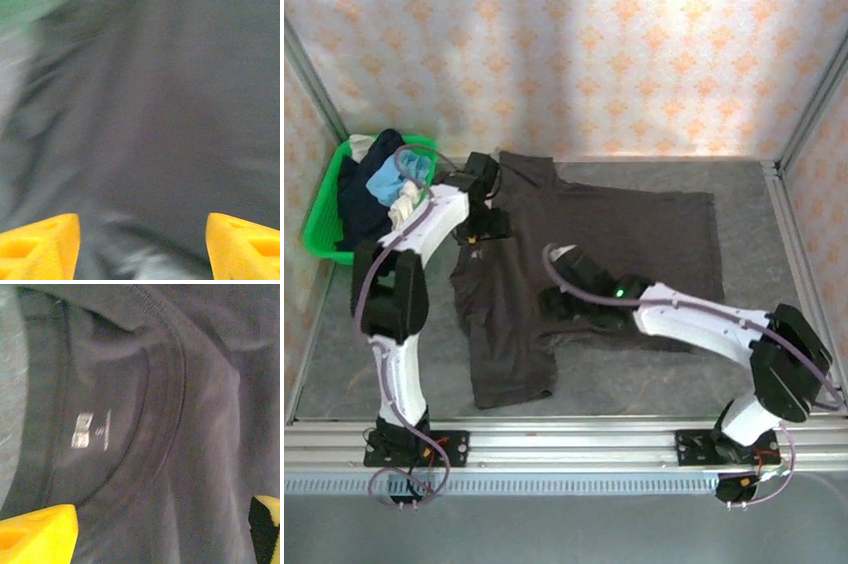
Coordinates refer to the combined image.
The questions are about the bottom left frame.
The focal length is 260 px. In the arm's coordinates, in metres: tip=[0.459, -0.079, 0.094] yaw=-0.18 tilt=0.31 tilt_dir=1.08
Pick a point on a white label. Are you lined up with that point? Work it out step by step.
White label: pixel (84, 430)
Going straight down, the gripper lands at: (151, 448)
Error right in the picture ≈ -0.044 m
Error up in the picture ≈ 0.014 m
Picture right, in the arm's axes = (cos(yaw), sin(yaw)) = (cos(-0.18), sin(-0.18)) = (0.984, -0.179)
Picture up, in the arm's axes = (-sin(yaw), cos(yaw)) = (0.179, 0.984)
Move = error right × picture right + error up × picture up = -0.044 × (0.984, -0.179) + 0.014 × (0.179, 0.984) = (-0.041, 0.022) m
Target = tip + move = (0.459, -0.079) + (-0.041, 0.022) = (0.418, -0.057) m
Distance to move = √((-0.041)² + 0.022²) = 0.047 m
Lined up (within 0.02 m)? 0.047 ≥ 0.02, so no
